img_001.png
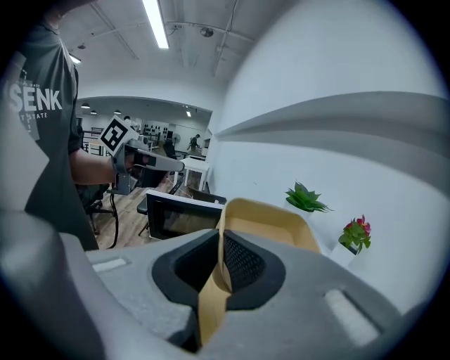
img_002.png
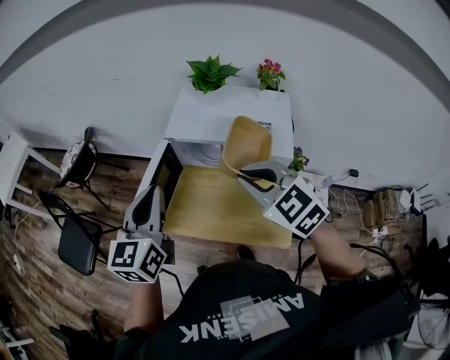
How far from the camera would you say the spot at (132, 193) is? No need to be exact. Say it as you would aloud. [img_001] One hundred sixty-nine centimetres
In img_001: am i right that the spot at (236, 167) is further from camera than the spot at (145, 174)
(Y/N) Y
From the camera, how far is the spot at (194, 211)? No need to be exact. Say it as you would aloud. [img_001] Thirty-nine centimetres
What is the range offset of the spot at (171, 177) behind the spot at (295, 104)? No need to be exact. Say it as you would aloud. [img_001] Two hundred sixty-four centimetres
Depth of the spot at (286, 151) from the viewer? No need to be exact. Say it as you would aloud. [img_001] Fifty-nine centimetres
